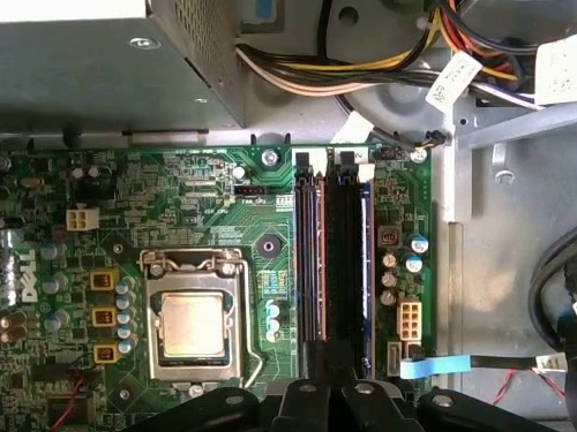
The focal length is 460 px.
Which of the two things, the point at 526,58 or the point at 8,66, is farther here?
the point at 526,58

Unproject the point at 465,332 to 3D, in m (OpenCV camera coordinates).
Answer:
(0.095, 0.063, 0.244)

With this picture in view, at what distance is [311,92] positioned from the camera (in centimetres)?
21.7

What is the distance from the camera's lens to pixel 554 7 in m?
0.173

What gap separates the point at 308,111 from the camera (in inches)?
9.08

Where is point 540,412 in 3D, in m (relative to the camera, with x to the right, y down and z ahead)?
(0.137, 0.107, 0.244)

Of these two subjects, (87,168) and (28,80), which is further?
(87,168)

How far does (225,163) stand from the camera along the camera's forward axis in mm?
223

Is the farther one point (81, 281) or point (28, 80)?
point (81, 281)

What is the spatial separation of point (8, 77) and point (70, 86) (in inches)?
0.63

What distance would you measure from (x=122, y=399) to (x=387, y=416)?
6.82 inches

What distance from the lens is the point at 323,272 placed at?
0.209 metres

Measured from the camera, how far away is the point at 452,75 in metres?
0.194

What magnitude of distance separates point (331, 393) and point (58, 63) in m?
0.109

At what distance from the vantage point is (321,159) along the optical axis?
209 mm

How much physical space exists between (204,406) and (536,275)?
0.199m

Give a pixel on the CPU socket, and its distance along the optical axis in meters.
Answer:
(196, 323), 0.222 meters

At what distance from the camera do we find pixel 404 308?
0.714 ft
